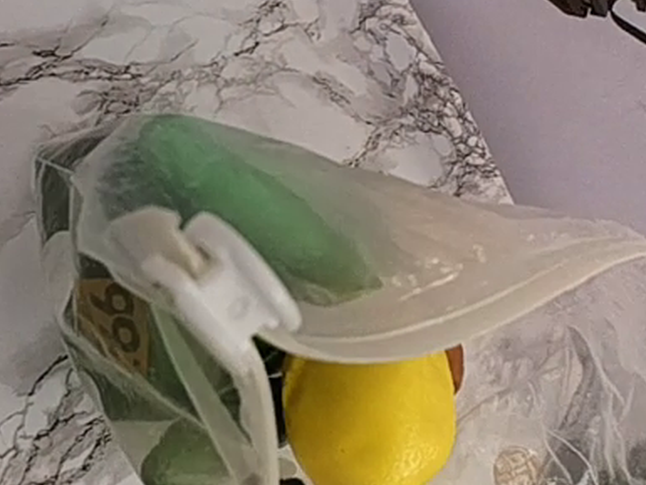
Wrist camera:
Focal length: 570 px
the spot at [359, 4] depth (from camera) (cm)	52.1
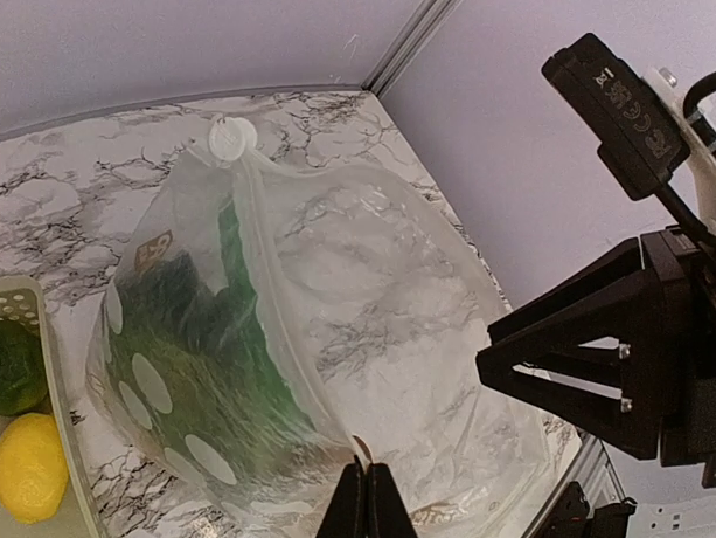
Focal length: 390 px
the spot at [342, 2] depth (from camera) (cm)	46.3
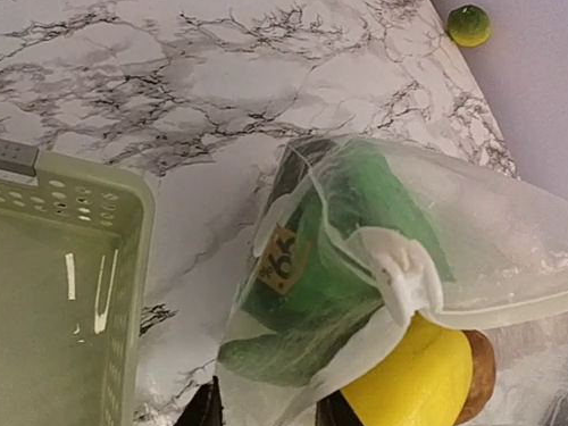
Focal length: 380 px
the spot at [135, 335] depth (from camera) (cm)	16.1
